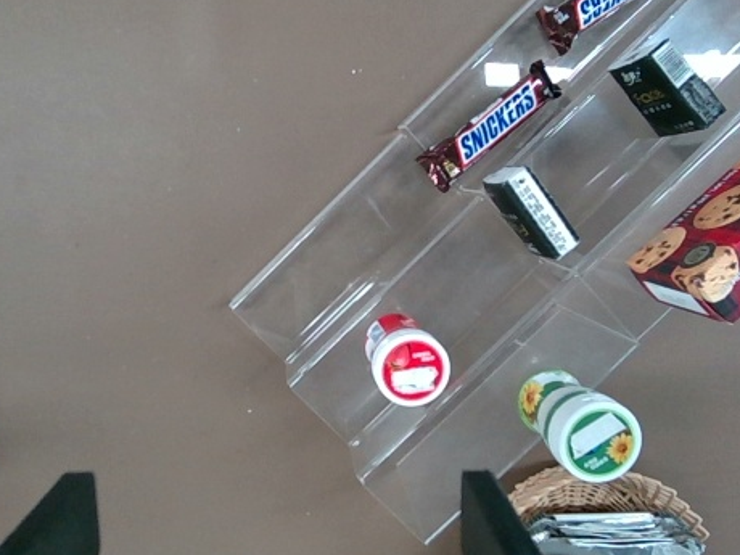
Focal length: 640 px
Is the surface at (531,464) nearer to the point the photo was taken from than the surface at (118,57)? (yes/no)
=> No.
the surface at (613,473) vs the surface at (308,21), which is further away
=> The farther one is the surface at (308,21).
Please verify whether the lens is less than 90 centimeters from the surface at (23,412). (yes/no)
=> Yes.
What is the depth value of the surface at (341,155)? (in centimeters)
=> Its depth is about 58.6 centimeters.
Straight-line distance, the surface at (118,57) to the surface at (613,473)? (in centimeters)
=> Estimated: 50.9 centimeters.
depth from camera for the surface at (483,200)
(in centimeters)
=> I'd estimate 57.2 centimeters.
